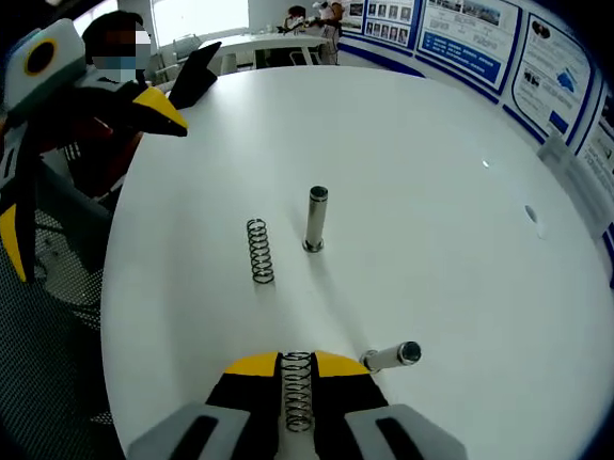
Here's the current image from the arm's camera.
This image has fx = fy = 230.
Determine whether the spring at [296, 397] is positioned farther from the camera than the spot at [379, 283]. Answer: Nope.
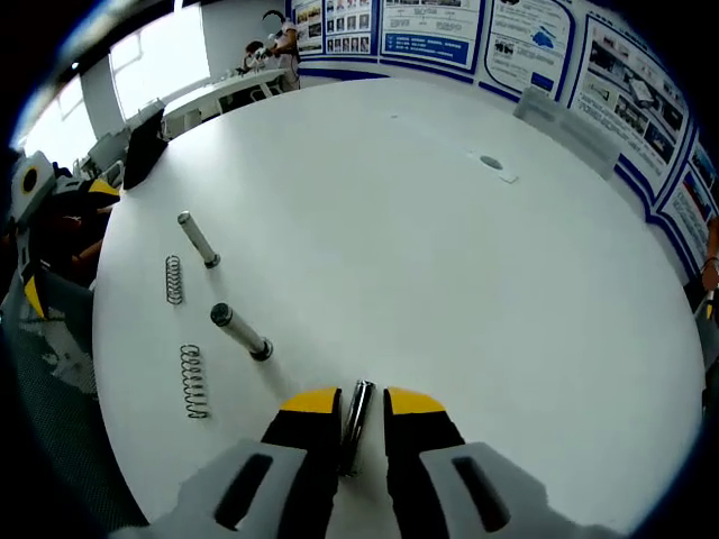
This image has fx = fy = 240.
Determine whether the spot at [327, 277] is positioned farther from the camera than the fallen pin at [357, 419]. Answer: Yep.
